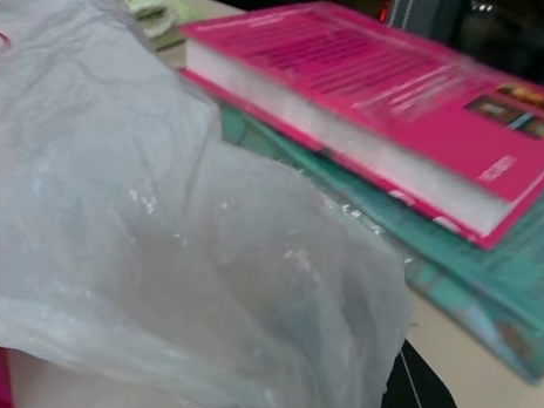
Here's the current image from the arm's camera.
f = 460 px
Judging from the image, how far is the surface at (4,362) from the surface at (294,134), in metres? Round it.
approx 0.18 m

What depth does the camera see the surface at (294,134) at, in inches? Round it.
11 in.

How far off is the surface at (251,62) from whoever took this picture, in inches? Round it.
11 in from the camera.

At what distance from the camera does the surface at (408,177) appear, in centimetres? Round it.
About 23 cm from the camera.

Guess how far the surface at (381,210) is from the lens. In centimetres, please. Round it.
Close to 24 cm.

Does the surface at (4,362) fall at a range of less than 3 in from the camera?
No.

